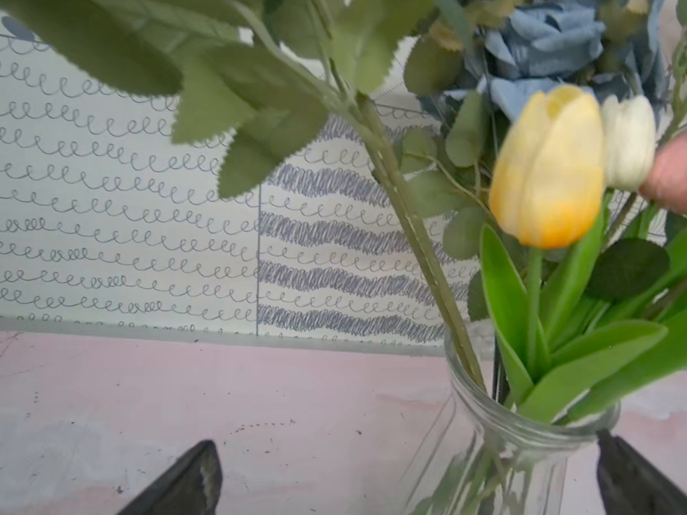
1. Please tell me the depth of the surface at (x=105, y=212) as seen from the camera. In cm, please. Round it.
44 cm
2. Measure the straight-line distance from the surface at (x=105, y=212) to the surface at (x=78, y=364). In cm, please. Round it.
14 cm
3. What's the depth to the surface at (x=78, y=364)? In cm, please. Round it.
42 cm
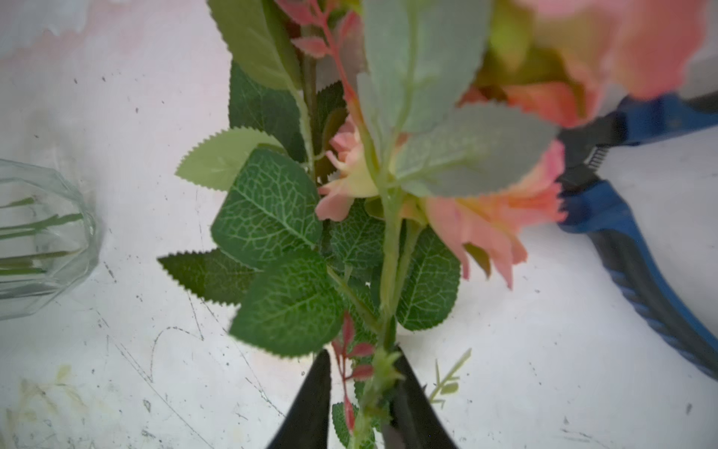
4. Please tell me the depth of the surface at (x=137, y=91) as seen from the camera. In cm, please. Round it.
18 cm
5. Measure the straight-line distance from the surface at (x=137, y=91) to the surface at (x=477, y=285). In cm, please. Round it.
26 cm
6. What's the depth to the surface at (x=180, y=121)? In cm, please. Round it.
17 cm
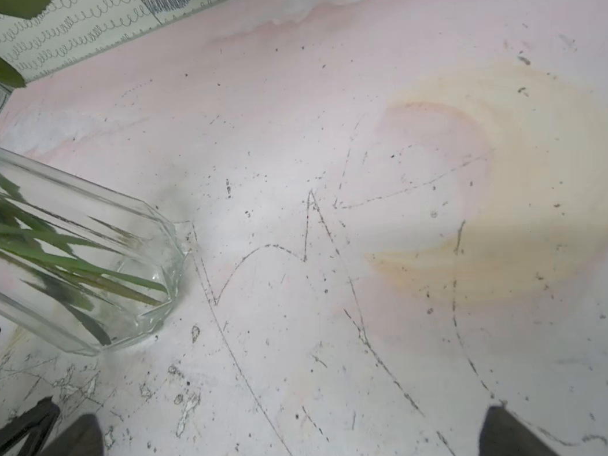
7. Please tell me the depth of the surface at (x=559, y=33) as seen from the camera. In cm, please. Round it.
24 cm
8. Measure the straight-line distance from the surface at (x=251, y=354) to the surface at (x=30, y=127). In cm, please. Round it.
55 cm
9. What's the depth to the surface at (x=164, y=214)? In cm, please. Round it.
34 cm
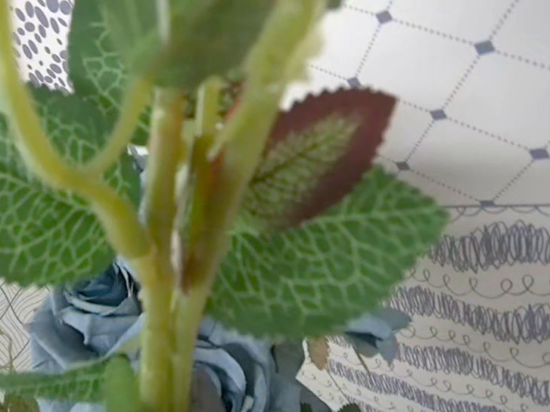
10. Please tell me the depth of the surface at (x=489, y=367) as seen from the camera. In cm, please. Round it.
41 cm
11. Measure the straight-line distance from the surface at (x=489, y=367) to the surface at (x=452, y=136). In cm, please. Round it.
19 cm
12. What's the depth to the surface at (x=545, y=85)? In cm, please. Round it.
24 cm
